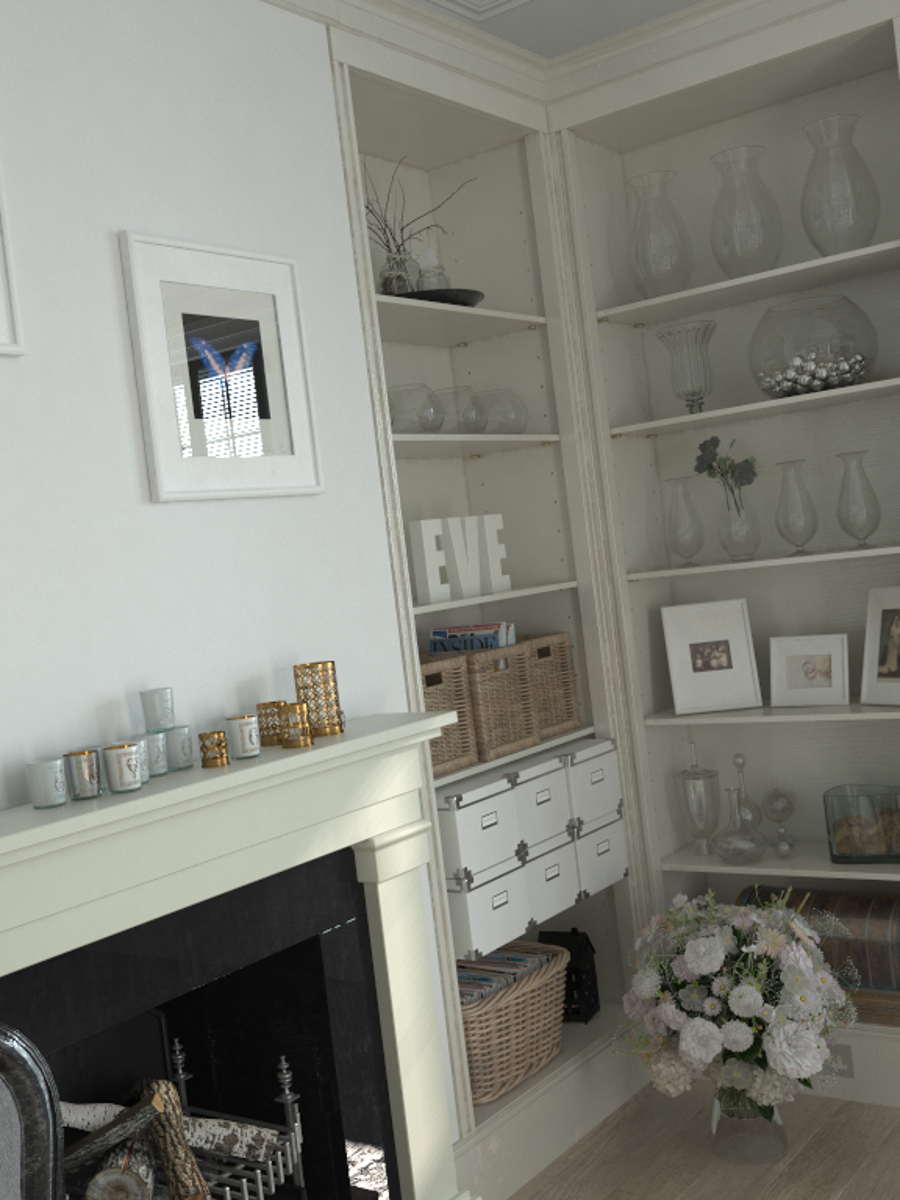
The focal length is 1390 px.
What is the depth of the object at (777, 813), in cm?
393.9
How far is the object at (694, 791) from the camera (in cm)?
393.7
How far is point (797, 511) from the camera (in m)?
3.672
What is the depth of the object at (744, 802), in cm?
394.4
